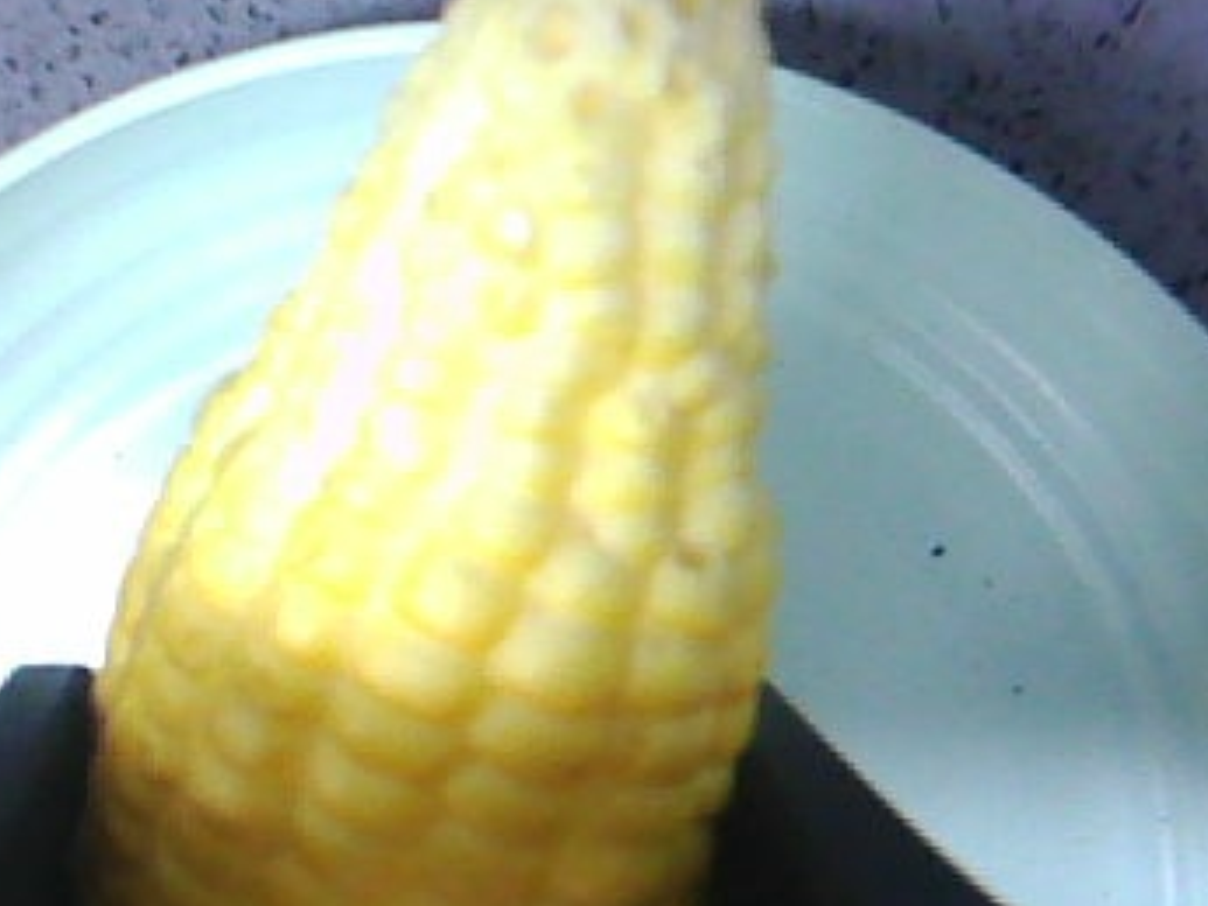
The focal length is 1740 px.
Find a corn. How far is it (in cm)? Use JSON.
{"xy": [435, 662], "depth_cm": 9.6}
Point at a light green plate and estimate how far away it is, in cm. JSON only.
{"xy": [1087, 617], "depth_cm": 18.6}
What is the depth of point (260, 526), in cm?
10.1
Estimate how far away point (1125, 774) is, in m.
0.187
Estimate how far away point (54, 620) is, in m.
0.208
